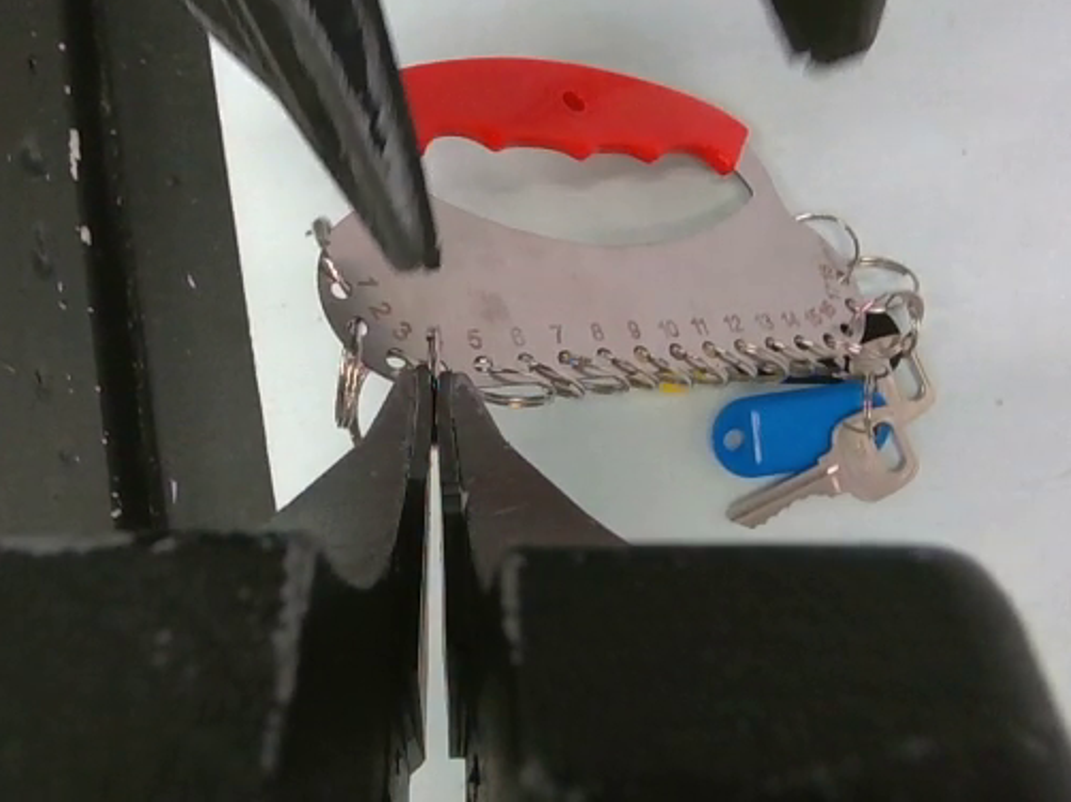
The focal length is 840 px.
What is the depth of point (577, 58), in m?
0.247
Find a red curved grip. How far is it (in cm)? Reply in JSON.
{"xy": [572, 109], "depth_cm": 21.1}
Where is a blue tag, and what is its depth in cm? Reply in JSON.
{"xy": [766, 434], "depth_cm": 22.2}
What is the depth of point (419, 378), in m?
0.140
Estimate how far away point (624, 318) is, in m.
0.188
